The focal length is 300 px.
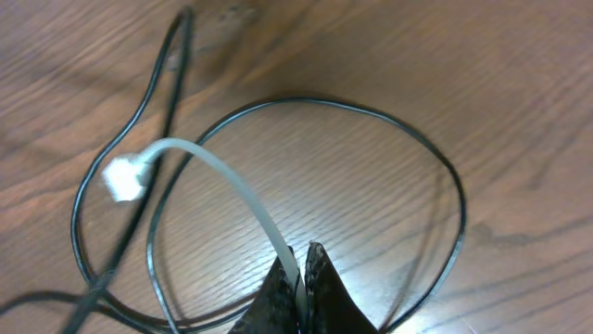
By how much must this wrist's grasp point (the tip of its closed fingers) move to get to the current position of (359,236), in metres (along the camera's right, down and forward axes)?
(0.051, 0.019, 0.135)

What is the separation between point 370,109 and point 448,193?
0.286 ft

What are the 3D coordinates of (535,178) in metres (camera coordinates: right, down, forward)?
(0.181, 0.010, 0.223)

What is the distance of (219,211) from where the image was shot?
232 mm

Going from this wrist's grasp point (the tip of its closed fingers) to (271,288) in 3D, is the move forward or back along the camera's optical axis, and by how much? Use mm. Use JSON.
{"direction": "back", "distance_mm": 26}

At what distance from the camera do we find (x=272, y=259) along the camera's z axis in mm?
233

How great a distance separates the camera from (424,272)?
230mm

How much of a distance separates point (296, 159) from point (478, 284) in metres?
0.169

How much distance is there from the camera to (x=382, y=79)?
0.732ft

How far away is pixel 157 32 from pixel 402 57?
18.6 centimetres

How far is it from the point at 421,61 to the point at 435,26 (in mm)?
28

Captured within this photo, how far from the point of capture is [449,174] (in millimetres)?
225

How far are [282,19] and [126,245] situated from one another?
0.212 m

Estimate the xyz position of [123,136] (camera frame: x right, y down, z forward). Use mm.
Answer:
(-132, -22, 232)

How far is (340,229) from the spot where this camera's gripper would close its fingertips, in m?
0.141

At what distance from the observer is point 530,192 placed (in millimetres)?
224

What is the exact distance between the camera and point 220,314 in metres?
0.237

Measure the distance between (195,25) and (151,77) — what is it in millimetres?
52

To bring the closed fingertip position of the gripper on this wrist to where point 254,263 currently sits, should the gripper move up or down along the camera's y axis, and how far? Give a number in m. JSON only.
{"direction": "down", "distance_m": 0.041}

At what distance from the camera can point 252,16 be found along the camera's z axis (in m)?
0.224

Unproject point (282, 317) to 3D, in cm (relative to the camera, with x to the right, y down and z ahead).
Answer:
(-0.2, 3.2, 6.4)

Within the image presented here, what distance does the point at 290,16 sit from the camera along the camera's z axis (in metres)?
0.223
